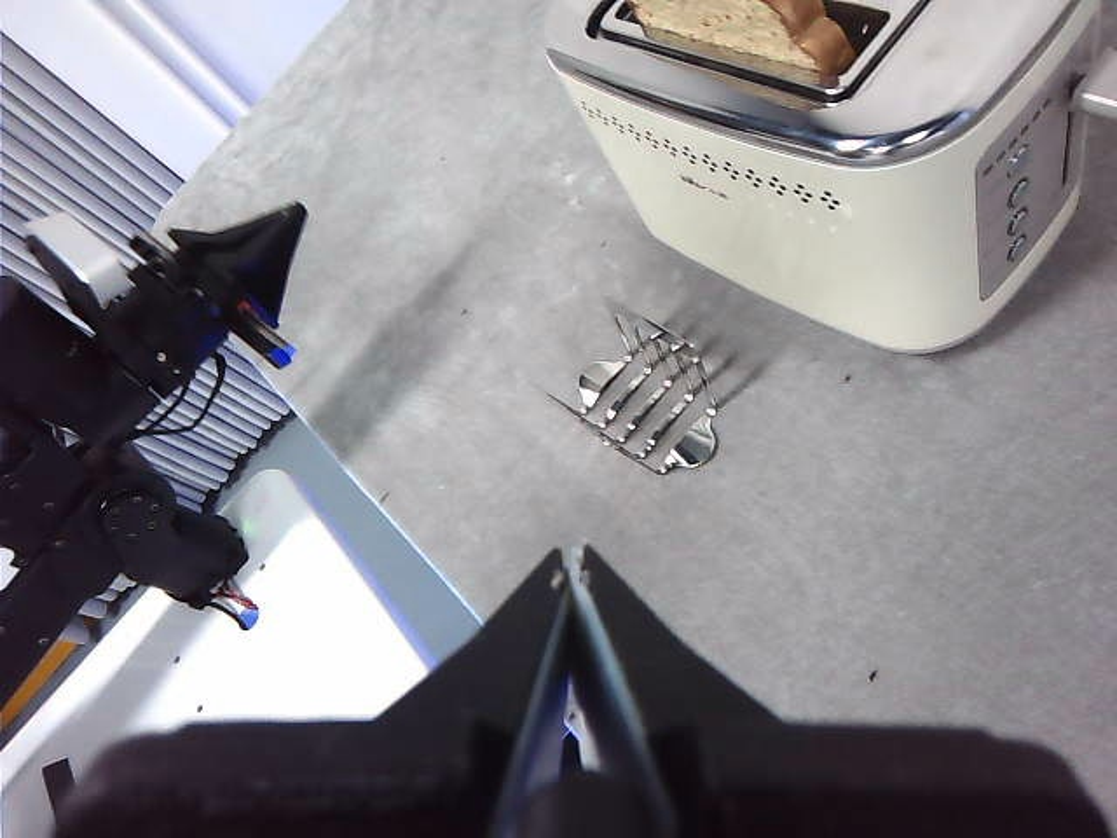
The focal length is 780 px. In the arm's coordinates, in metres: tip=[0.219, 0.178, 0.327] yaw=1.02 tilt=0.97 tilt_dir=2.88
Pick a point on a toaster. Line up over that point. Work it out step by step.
Toaster: at (890, 196)
Spot straight below the gripper: (820, 802)
Error right in the image: about 0.077 m
Error up in the image: about 0.202 m
Image right, in the arm's axes = (cos(yaw), sin(yaw)) = (cos(1.02), sin(1.02)) = (0.523, 0.852)
Image up, in the arm's axes = (-sin(yaw), cos(yaw)) = (-0.852, 0.523)
Move = error right * image right + error up * image up = 0.077 * (0.523, 0.852) + 0.202 * (-0.852, 0.523) = (-0.132, 0.171) m
Target = tip + move = (0.219, 0.178) + (-0.132, 0.171) = (0.087, 0.349) m
Length of the move = sqrt((-0.132)^2 + 0.171^2) = 0.216 m
Lined up to begin with (within 0.02 m)? 0.216 >= 0.02, so no
